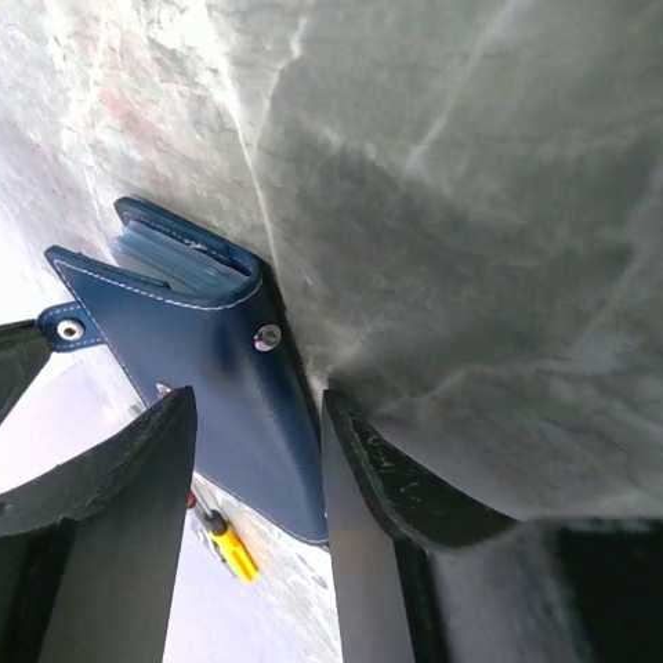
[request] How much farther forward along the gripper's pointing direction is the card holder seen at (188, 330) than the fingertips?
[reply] 0.014 m.
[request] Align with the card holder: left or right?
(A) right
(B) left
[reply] B
